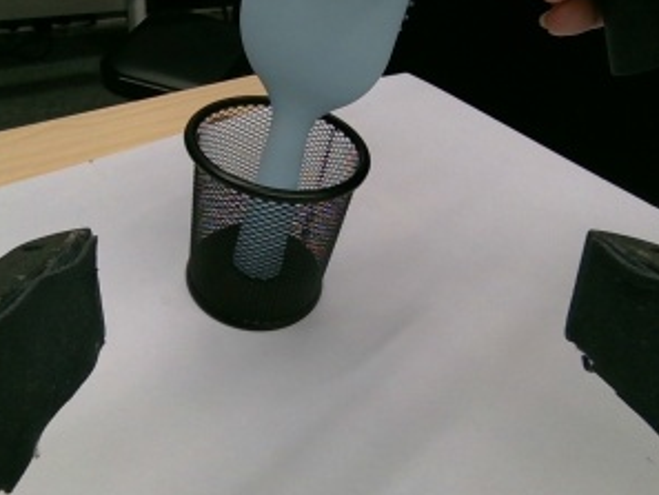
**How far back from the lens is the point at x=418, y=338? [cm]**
29 cm

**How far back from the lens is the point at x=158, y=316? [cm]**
26 cm

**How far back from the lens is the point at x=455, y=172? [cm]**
44 cm

